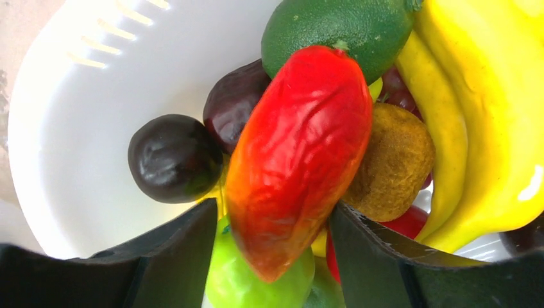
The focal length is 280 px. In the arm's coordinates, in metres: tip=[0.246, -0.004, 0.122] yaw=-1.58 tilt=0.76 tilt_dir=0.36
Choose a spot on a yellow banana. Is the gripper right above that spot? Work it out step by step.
Yellow banana: pixel (487, 128)
Where the gripper would land: (273, 207)
Gap right in the image: about 0.099 m
Gap up in the image: about 0.042 m
Image right, in the arm's axes = (cos(yaw), sin(yaw)) = (cos(-1.58), sin(-1.58)) = (-0.009, -1.000)
Image up, in the arm's axes = (-sin(yaw), cos(yaw)) = (1.000, -0.009)
Move = gap right * image right + gap up * image up = 0.099 * (-0.009, -1.000) + 0.042 * (1.000, -0.009) = (0.041, -0.099) m
Target = tip + move = (0.246, -0.004) + (0.041, -0.099) = (0.287, -0.103) m
Length of the move = sqrt(0.041^2 + (-0.099)^2) = 0.107 m
Lined up (within 0.02 m)? 0.107 >= 0.02, so no
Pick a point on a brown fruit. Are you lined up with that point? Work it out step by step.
Brown fruit: pixel (395, 163)
Where the gripper would land: (273, 207)
Gap right in the image: about 0.061 m
Gap up in the image: about 0.024 m
Image right, in the arm's axes = (cos(yaw), sin(yaw)) = (cos(-1.58), sin(-1.58)) = (-0.009, -1.000)
Image up, in the arm's axes = (-sin(yaw), cos(yaw)) = (1.000, -0.009)
Move = gap right * image right + gap up * image up = 0.061 * (-0.009, -1.000) + 0.024 * (1.000, -0.009) = (0.023, -0.061) m
Target = tip + move = (0.246, -0.004) + (0.023, -0.061) = (0.269, -0.065) m
Length of the move = sqrt(0.023^2 + (-0.061)^2) = 0.065 m
Lined up (within 0.02 m)? 0.065 >= 0.02, so no
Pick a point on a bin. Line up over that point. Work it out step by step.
Bin: pixel (70, 134)
Where the gripper would land: (273, 207)
Gap right in the image: about -0.110 m
Gap up in the image: about 0.038 m
Image right, in the arm's axes = (cos(yaw), sin(yaw)) = (cos(-1.58), sin(-1.58)) = (-0.009, -1.000)
Image up, in the arm's axes = (-sin(yaw), cos(yaw)) = (1.000, -0.009)
Move = gap right * image right + gap up * image up = -0.110 * (-0.009, -1.000) + 0.038 * (1.000, -0.009) = (0.039, 0.110) m
Target = tip + move = (0.246, -0.004) + (0.039, 0.110) = (0.285, 0.106) m
Length of the move = sqrt(0.039^2 + 0.110^2) = 0.117 m
Lined up before the move (within 0.02 m)? 0.117 >= 0.02, so no
